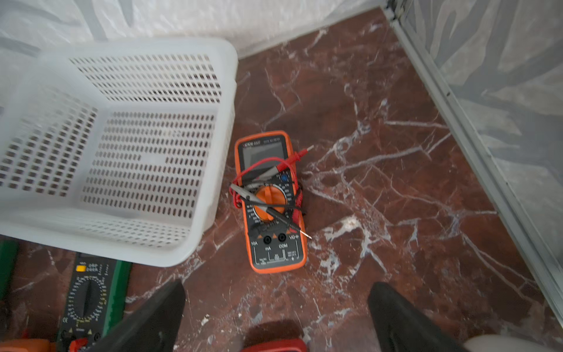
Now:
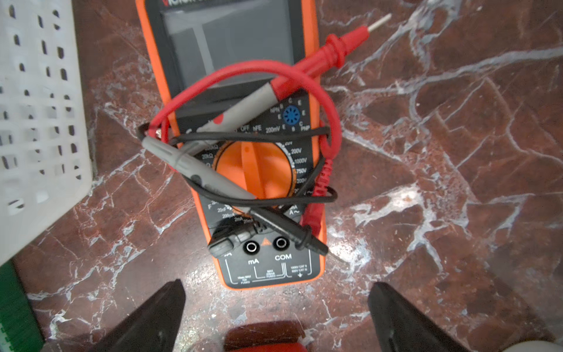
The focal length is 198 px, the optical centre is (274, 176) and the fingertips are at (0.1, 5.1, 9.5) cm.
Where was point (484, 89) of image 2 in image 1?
[373, 170]
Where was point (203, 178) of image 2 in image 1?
[250, 197]
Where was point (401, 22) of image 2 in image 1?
[330, 147]
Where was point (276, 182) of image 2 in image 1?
[279, 204]
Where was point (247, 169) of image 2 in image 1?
[266, 197]
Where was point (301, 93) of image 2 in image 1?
[287, 169]
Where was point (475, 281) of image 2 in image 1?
[411, 280]
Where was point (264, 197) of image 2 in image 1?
[273, 205]
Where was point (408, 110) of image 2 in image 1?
[341, 180]
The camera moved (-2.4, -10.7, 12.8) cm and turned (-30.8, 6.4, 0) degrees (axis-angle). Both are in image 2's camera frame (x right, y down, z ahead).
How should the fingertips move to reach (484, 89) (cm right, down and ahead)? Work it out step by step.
In image 1: (373, 170)
Lens distortion: small
Without the rotation = (373, 170) rotated by (30.8, -6.4, 0) degrees = (361, 53)
Parallax in x = 361 − 484 = -123 px
Pixels from centre = 361 − 274 = 87 px
Depth = (focal length × move right − pixels from centre × move ahead) ÷ parallax = (198 × (-2.4) − 87 × 12.8) ÷ (-123) = (-475.2 − 1113.6) ÷ (-123) = -1588.8 ÷ (-123) = 12.9 cm
Right of the camera ≈ 13.7 cm
Down from the camera ≈ -5.3 cm
Offset = (right, down, depth) − fingertips = (13.7, -5.3, 12.9) − (0.1, 5.1, 9.5) = (13.6, -10.4, 3.4) cm
Would the fingertips close on that exact spot? no
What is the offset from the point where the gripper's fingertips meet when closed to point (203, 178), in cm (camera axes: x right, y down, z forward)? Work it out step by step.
In image 1: (250, 197)
Lens distortion: small
Without the rotation = (250, 197) rotated by (30.8, -6.4, 0) degrees = (223, 84)
Parallax in y = 84 − 178 = -94 px
Pixels from centre = 84 − 176 = -92 px
Depth = (focal length × move down − pixels from centre × move ahead) ÷ parallax = (198 × (-10.7) − (-92) × 12.8) ÷ (-94) = (-2118.6 − (-1177.6)) ÷ (-94) = -941 ÷ (-94) = 10.0 cm
Right of the camera = (x − centre x) × depth ÷ focal length = (203 − 274) × 10.0 ÷ 198 = -3.6 cm
Down from the camera = (y − centre y) × depth ÷ focal length = (178 − 176) × 10.0 ÷ 198 = 0.1 cm
Offset = (right, down, depth) − fingertips = (-3.6, 0.1, 10.0) − (0.1, 5.1, 9.5) = (-3.7, -5.0, 0.5) cm
Would the fingertips close on that exact spot? no
